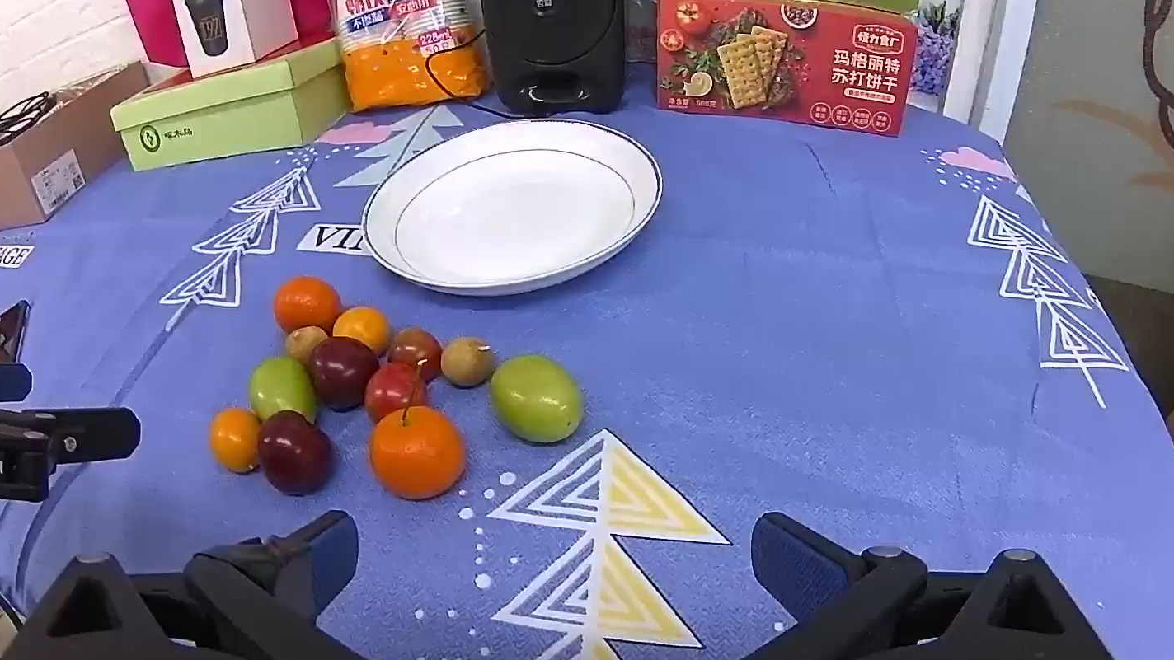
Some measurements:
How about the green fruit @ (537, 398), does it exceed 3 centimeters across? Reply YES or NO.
YES
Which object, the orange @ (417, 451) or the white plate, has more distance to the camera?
white plate
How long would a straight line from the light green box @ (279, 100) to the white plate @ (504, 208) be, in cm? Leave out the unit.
28.4
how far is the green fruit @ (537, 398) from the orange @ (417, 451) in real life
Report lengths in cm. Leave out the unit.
5.5
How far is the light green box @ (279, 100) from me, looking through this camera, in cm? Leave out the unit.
50.8
